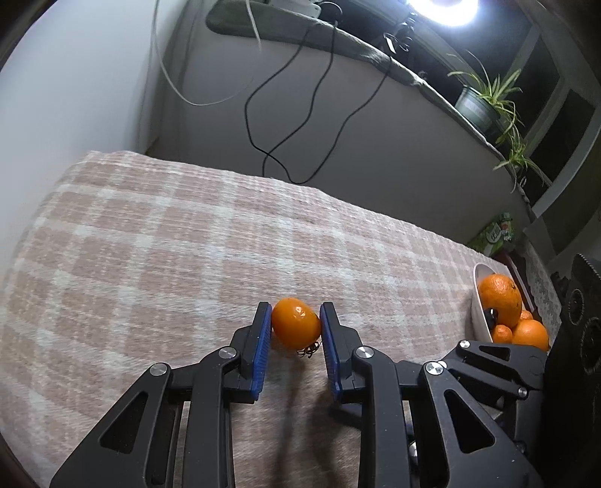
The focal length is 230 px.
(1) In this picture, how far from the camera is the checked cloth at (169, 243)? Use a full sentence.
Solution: The checked cloth at (169, 243) has a depth from the camera of 131mm.
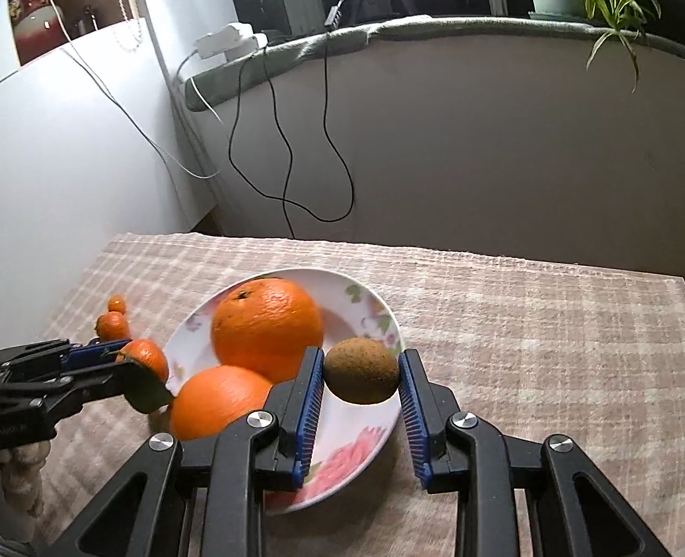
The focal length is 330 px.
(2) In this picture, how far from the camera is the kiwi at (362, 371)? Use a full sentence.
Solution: The kiwi at (362, 371) has a depth from the camera of 110mm.
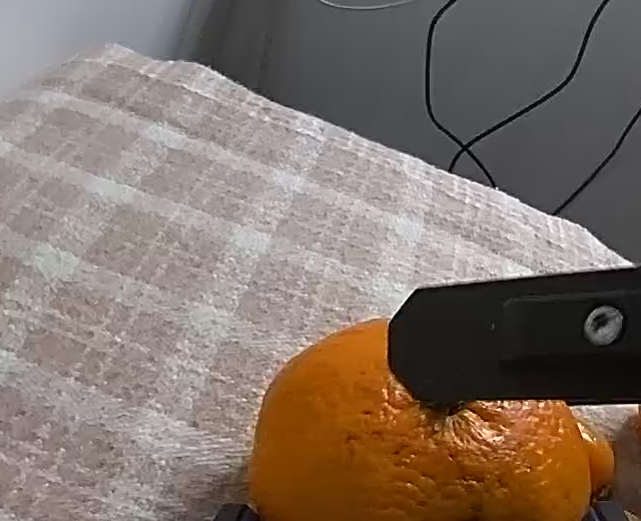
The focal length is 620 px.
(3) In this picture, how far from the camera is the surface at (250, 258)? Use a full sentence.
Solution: The surface at (250, 258) has a depth from the camera of 205mm.
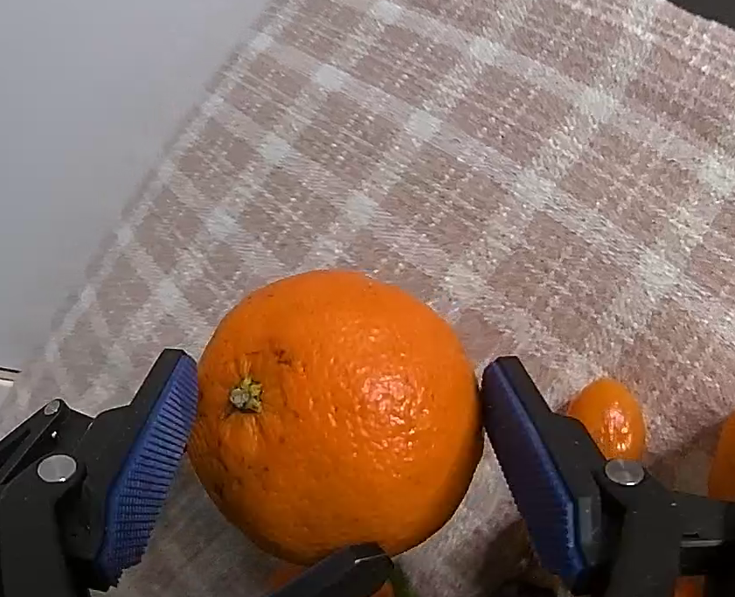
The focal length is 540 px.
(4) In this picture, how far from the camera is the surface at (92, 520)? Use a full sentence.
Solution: The surface at (92, 520) has a depth from the camera of 67mm.
